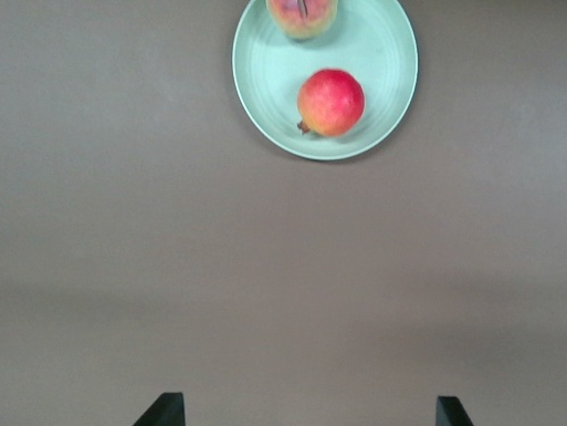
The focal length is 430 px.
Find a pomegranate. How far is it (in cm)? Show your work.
Pixel: (331, 102)
Opposite edges: (297, 102), (364, 102)
Size in pixels = 364 - 297 = 67 px
Actual size ~ 7.9 cm
Depth = focal length * actual size / size in pixels = 430 * 7.9 / 67 = 50.7 cm
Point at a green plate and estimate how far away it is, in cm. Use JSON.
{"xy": [378, 48], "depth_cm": 54.4}
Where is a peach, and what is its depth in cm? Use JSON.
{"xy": [302, 6], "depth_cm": 46.6}
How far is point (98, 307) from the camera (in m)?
0.596
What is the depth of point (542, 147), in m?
0.571
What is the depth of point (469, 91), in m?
0.557
